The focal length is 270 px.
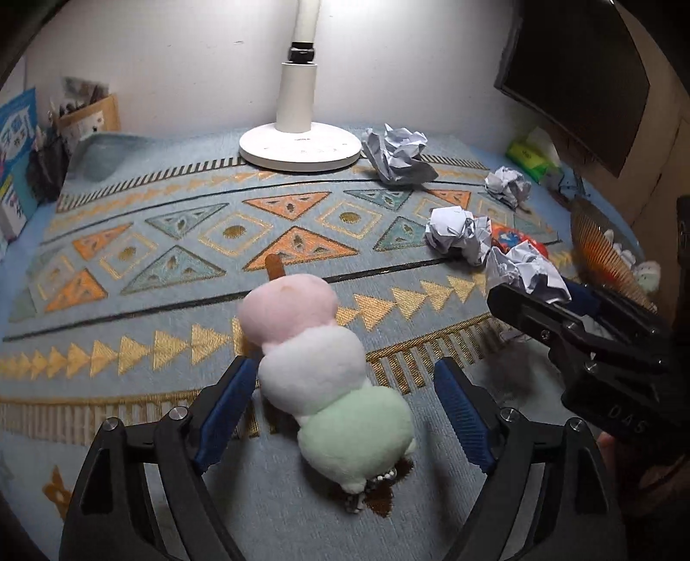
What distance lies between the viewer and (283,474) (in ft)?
0.332

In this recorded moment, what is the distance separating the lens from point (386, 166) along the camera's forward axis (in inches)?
10.25

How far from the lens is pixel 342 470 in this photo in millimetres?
84

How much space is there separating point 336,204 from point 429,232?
88 mm

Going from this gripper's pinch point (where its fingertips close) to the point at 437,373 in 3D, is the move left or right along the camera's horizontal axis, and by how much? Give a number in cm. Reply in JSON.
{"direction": "right", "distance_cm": 4.4}

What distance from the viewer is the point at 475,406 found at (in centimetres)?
7.5

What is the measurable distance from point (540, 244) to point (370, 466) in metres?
0.269

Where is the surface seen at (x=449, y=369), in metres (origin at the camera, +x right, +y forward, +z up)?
(0.044, 0.100, -0.034)

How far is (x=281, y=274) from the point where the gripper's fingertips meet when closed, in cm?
7.3

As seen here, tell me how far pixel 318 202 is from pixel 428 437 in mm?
207

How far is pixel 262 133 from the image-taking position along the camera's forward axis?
0.967ft

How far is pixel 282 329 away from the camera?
0.385 ft

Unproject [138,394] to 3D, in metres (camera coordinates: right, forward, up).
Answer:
(-0.114, 0.107, -0.059)

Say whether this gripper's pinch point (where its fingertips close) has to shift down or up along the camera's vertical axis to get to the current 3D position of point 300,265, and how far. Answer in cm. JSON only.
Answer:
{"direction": "up", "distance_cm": 5.1}

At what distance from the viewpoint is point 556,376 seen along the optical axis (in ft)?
0.499

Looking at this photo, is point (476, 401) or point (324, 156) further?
point (324, 156)

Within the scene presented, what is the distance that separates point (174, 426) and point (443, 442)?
0.129m

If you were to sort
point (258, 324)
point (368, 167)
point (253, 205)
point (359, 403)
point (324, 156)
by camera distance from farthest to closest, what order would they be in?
point (368, 167), point (324, 156), point (253, 205), point (258, 324), point (359, 403)

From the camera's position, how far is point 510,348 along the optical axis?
164mm

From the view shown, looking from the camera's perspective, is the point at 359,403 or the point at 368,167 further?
the point at 368,167

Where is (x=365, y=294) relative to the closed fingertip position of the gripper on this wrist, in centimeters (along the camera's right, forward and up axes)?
(1.5, 4.6, 3.1)

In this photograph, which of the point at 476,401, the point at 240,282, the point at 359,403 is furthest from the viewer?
the point at 240,282

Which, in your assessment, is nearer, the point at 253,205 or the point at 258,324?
the point at 258,324

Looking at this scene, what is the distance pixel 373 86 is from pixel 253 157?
25.1cm

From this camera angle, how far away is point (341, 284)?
0.179 metres

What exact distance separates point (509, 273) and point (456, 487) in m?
0.124

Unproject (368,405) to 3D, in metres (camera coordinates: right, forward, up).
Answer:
(0.010, 0.099, -0.047)
